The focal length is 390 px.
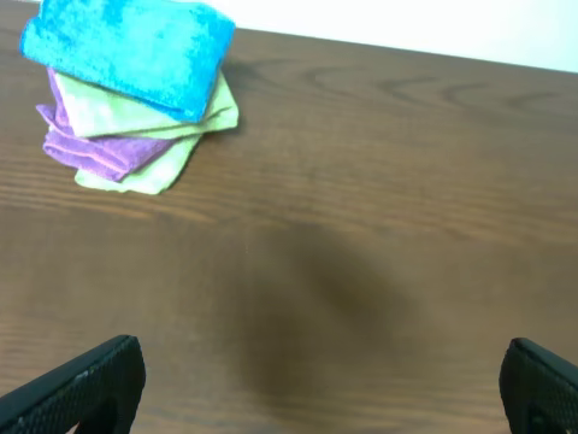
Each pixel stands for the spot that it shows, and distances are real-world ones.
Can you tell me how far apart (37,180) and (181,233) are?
15.5cm

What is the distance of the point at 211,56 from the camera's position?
37.6cm

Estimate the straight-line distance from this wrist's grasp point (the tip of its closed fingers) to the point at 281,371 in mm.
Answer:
245

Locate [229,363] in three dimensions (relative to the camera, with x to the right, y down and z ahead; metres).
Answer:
(-0.048, 0.119, 0.322)

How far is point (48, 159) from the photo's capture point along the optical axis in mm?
420

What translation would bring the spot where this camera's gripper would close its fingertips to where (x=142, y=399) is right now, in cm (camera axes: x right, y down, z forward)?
(-11.7, 10.4, 20.8)

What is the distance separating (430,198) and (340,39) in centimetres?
32.6

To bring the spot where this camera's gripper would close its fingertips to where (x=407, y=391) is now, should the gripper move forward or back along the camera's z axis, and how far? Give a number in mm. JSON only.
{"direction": "forward", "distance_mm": 225}

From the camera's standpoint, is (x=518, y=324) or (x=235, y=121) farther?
(x=235, y=121)

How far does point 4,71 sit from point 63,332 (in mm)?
345

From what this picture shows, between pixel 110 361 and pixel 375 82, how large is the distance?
0.54 m

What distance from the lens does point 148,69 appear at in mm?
357

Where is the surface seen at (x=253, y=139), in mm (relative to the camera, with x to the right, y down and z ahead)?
(-41, -91, 463)

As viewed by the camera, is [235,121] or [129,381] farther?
[235,121]

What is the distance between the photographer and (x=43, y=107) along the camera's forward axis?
1.278 feet

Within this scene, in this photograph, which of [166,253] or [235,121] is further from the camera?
[235,121]

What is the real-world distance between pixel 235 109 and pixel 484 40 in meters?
0.46

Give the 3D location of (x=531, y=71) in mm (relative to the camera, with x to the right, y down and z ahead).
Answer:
(395, -237, 604)

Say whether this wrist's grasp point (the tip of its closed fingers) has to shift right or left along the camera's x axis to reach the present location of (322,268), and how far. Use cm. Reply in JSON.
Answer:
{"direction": "right", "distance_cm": 2.6}

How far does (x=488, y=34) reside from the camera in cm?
60.2

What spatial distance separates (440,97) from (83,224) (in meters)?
0.47

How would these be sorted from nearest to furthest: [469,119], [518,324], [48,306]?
[48,306] < [518,324] < [469,119]

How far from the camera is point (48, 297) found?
0.34 metres

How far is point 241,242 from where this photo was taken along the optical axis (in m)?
0.39

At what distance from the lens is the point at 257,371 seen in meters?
0.32

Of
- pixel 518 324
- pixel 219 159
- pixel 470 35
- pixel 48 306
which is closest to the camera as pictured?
pixel 48 306

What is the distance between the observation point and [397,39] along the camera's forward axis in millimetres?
615
